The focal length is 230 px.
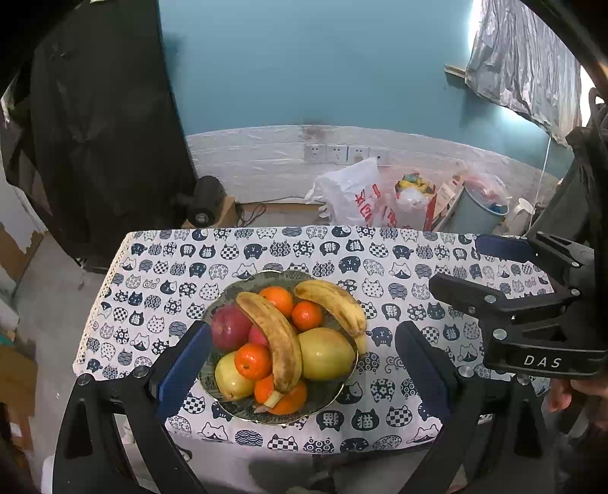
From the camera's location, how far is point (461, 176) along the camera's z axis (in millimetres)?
772

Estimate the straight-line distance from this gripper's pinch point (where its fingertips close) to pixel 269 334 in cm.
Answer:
14.6

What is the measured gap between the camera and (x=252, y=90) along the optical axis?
66.4 cm

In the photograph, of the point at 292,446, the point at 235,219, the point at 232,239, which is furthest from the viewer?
the point at 235,219

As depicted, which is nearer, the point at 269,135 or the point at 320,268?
the point at 320,268

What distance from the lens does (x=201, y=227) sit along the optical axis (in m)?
0.882

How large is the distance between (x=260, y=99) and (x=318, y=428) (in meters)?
0.930

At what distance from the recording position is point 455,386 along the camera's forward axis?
0.061 m

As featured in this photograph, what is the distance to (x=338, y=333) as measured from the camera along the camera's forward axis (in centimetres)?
28.4

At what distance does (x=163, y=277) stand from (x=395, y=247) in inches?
19.50

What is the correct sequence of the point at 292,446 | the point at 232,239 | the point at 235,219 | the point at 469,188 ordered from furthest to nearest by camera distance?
the point at 235,219 > the point at 469,188 > the point at 232,239 > the point at 292,446

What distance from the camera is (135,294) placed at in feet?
1.344

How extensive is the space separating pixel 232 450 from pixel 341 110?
969 millimetres

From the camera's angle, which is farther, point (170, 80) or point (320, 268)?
point (170, 80)

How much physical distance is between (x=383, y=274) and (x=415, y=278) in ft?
0.234

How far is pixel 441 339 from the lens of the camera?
0.339 m

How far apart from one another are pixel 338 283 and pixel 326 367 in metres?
0.173

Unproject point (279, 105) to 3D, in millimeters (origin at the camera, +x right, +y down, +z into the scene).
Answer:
(-82, -546, 713)

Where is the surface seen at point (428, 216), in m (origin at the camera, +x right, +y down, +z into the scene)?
(0.479, -0.150, 0.786)

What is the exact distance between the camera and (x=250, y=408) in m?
0.248

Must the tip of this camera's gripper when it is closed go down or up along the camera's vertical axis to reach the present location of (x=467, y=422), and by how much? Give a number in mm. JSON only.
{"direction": "down", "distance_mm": 18}

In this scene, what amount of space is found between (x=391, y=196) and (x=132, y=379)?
0.904 metres

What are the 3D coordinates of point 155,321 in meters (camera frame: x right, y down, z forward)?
(-0.288, 0.127, 0.378)

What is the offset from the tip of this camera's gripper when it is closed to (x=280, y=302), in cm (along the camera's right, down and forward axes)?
(-3.2, 3.4, 21.1)

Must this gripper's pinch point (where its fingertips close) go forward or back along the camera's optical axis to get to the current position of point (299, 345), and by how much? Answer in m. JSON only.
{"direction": "forward", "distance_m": 0.132}

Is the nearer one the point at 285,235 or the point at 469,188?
the point at 285,235

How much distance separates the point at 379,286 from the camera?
395 mm
